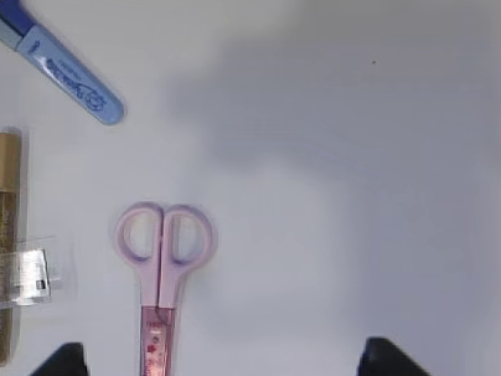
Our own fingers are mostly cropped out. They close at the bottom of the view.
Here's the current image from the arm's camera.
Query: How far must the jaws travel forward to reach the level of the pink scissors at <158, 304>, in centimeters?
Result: 18.4 centimeters
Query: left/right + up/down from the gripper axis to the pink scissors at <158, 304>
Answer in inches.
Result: left by 1.2 inches, down by 3.9 inches
